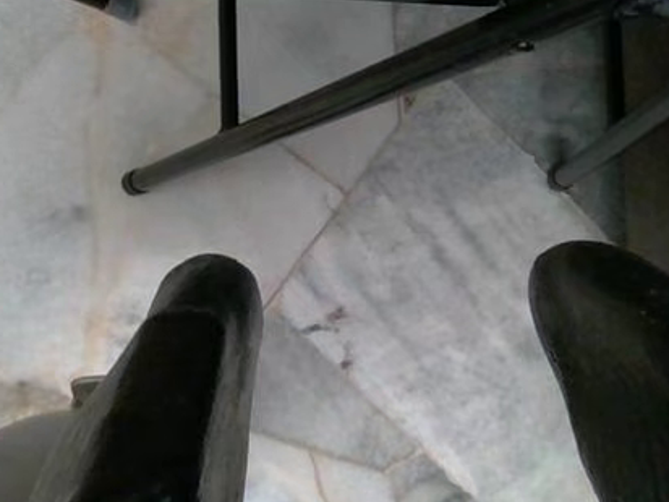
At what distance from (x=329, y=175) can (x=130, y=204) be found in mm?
196

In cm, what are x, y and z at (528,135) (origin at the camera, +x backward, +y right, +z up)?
(-68.8, 20.3, 12.0)

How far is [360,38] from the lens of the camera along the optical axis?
657 millimetres

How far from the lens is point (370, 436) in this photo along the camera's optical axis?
25.73 inches

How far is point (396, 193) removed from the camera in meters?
0.664

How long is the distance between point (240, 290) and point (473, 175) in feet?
2.006

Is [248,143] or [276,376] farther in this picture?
[276,376]

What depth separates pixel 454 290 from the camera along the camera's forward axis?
67.0 cm

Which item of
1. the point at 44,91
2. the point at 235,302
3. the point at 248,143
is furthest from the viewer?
the point at 44,91

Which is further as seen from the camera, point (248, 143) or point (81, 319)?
point (81, 319)

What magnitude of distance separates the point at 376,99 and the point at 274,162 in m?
0.293

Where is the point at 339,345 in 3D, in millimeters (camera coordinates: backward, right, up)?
(-652, 5, -96)

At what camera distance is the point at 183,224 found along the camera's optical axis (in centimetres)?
62.8

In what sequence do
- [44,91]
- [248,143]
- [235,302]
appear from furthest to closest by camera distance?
[44,91], [248,143], [235,302]

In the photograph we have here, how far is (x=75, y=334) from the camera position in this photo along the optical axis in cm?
61.0

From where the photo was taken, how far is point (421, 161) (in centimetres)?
67.0

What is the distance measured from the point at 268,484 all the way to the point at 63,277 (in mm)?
282

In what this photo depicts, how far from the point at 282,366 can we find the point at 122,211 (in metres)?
0.217

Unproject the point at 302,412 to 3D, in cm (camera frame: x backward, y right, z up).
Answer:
(-64.6, -3.2, -16.1)

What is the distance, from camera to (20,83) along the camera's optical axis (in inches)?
23.89

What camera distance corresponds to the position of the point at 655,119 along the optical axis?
45.2 centimetres

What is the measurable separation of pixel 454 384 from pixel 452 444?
6.1 centimetres

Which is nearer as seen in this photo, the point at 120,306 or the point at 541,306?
the point at 541,306
